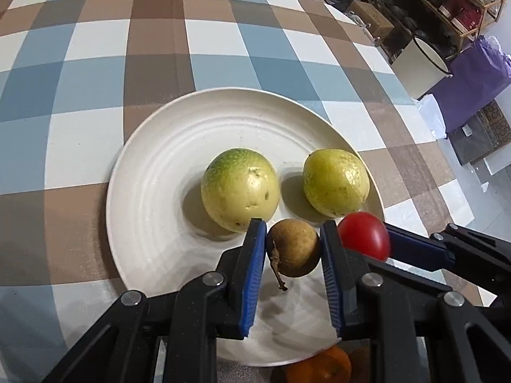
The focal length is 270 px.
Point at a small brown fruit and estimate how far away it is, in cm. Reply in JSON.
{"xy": [294, 247], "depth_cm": 11.3}
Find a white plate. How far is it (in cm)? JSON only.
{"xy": [145, 163], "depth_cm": 16.1}
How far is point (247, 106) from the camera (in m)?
0.216
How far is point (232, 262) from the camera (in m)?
0.095
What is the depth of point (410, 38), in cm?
133.3
